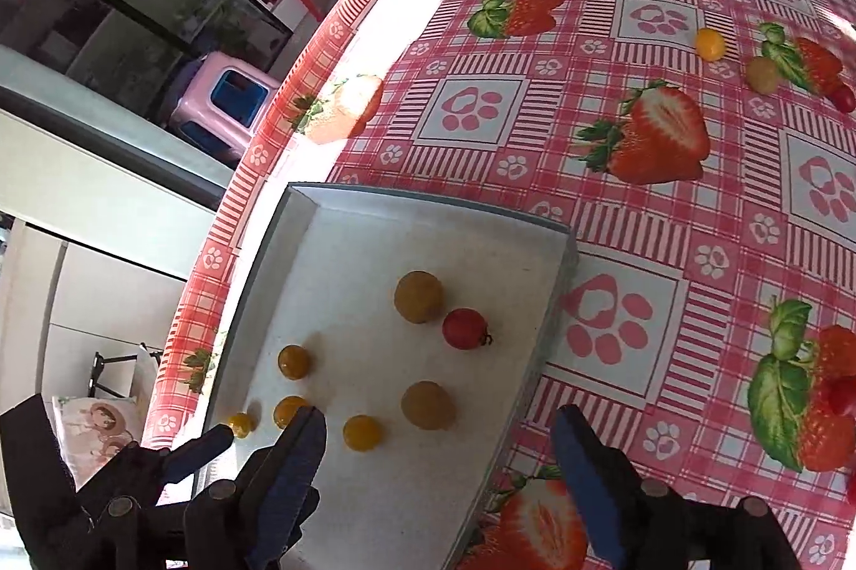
width of the red cherry tomato at pixel x=465, y=327 in scene: 2.3cm
depth to the pink checked strawberry-print cloth at pixel x=493, y=88: 24.5cm
